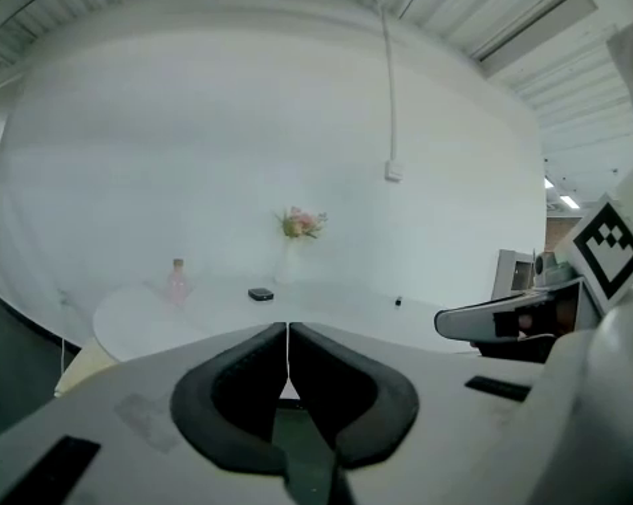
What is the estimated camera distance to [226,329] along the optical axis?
0.40 m

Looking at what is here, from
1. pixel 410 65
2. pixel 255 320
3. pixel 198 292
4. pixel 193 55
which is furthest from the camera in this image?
pixel 410 65

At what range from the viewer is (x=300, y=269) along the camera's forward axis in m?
0.88

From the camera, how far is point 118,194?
2.067ft

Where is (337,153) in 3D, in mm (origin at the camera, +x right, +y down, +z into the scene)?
(107, -447, 846)

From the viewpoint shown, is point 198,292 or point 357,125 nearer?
point 198,292

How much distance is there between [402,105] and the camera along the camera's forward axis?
892 mm

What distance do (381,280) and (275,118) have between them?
0.91 meters

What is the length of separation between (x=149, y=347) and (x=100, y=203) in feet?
2.98

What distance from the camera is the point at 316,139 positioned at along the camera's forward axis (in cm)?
81.5

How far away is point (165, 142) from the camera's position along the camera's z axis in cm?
65.2

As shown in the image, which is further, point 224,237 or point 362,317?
point 224,237

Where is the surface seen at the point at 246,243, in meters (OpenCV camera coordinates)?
(-0.295, -0.036, 0.809)

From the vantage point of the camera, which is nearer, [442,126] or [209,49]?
[209,49]

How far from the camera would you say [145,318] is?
333 mm

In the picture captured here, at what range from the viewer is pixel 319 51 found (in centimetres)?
74.7

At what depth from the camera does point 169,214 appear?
2.329 ft

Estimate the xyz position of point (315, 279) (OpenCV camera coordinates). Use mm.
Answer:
(-5, 119, 900)

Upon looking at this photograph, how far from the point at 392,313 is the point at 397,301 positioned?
12.3 centimetres

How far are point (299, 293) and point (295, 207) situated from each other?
345 mm

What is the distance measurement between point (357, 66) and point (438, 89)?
56.2 cm

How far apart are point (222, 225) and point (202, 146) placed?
371 millimetres

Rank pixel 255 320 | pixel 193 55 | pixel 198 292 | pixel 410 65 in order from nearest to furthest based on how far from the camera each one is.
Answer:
pixel 255 320
pixel 198 292
pixel 193 55
pixel 410 65
